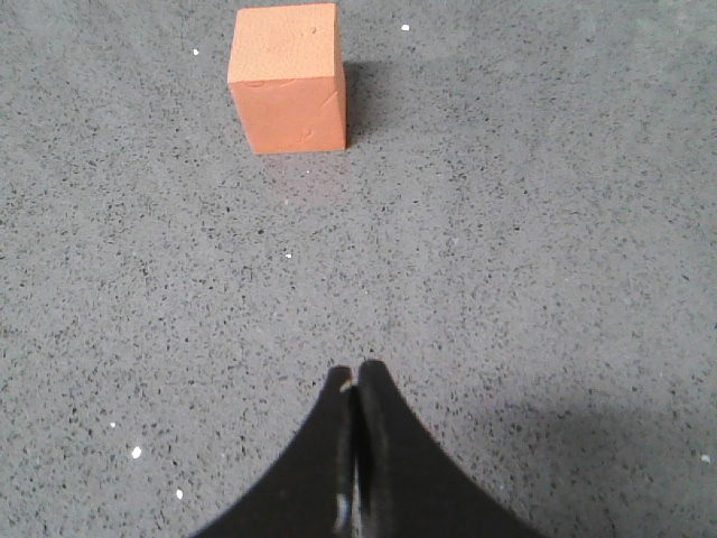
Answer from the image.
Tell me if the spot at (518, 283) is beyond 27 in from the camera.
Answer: no
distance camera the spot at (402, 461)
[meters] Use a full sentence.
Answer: The spot at (402, 461) sits 0.077 m from the camera.
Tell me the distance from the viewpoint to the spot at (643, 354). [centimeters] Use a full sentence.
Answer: From where the picture was taken, the spot at (643, 354) is about 27.6 cm away.
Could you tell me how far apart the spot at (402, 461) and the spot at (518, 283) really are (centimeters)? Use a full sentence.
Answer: The estimated distance from the spot at (518, 283) to the spot at (402, 461) is 23.7 cm.
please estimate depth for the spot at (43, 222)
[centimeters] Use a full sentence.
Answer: From where the picture was taken, the spot at (43, 222) is about 33.9 cm away.
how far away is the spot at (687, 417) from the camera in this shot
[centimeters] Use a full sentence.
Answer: The depth of the spot at (687, 417) is 26.0 cm.
